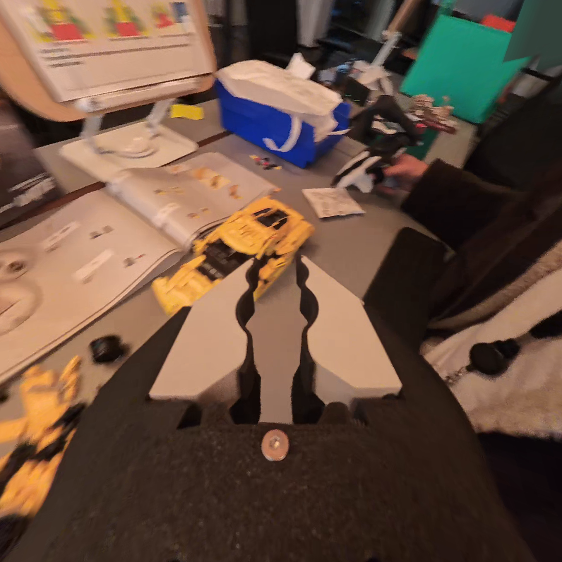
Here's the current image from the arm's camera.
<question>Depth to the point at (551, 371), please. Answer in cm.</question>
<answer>22cm.</answer>
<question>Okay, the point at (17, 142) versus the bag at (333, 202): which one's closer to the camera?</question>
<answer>The point at (17, 142).</answer>
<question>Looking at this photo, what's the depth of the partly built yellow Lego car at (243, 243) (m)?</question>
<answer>0.33m.</answer>
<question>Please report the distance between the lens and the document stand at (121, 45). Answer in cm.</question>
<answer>35cm.</answer>
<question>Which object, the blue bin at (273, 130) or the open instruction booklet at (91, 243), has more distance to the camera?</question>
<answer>The blue bin.</answer>
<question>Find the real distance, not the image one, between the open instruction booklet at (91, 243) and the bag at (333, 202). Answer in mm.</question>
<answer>445mm.</answer>
